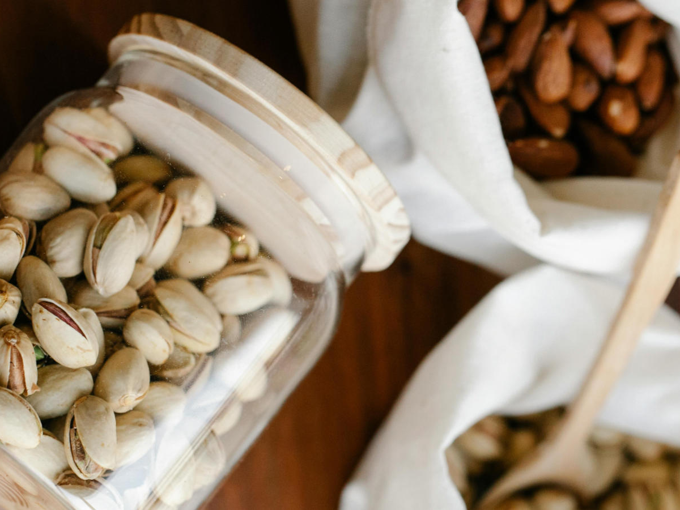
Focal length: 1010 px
Ranking the wooden lid at 279,118 and the almond at 552,67 by distance from the camera, which comes out farther?
The almond.
how far between the pistachio in shell at 12,360 and the almond at 552,67
About 18.9 centimetres.
Is the separation between the pistachio in shell at 12,360 and the camera under 39 centimetres? Answer yes or no.
Yes.
Under 10 centimetres from the camera, the pistachio at 88,132? Answer yes or no.
No.
How far does the spot at pixel 630,27 lie from the point of view of this shot?
About 32.7 centimetres.
which is nearer, the spot at pixel 204,399 or the spot at pixel 532,343
The spot at pixel 204,399.
